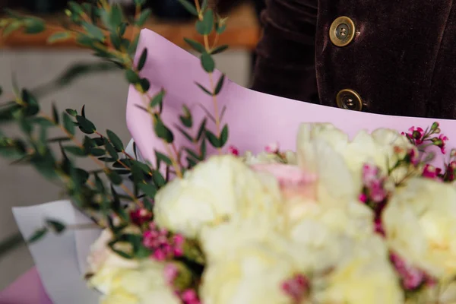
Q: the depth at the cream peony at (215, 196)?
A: around 61.2 centimetres
